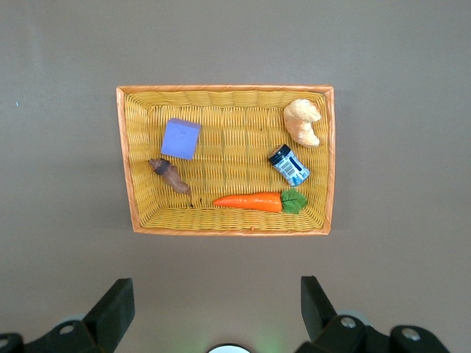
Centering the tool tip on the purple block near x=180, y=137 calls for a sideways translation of 9 cm to the left.
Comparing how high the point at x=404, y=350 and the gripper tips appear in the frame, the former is lower.
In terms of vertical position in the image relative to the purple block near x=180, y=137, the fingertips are further down.
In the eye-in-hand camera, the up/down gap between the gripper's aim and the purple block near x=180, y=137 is 9 cm up.
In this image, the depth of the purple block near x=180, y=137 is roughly 53 cm.
